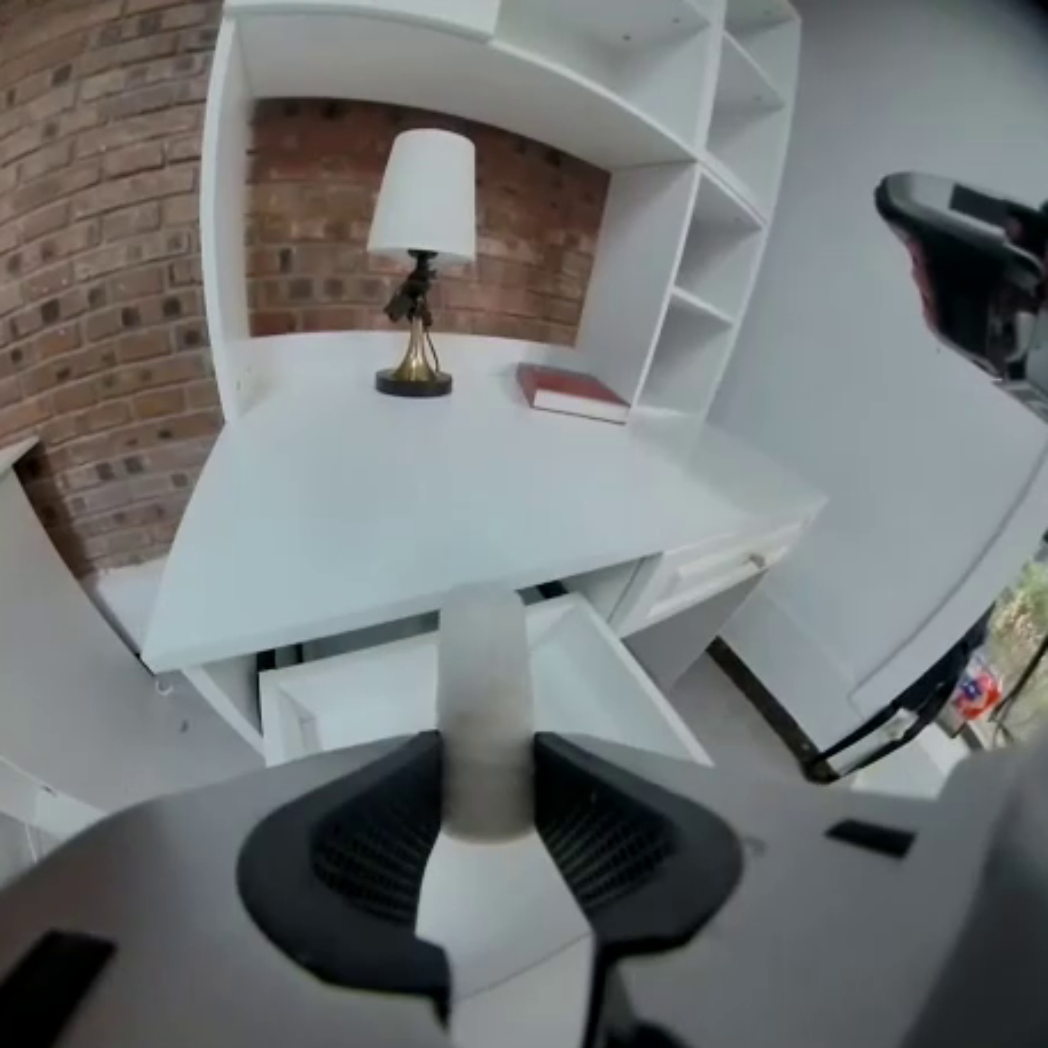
What does the small white cylinder measure across in millimeters?
Answer: 32 mm.
quick check: the small white cylinder or the drawer closer to cam?
Answer: The small white cylinder.
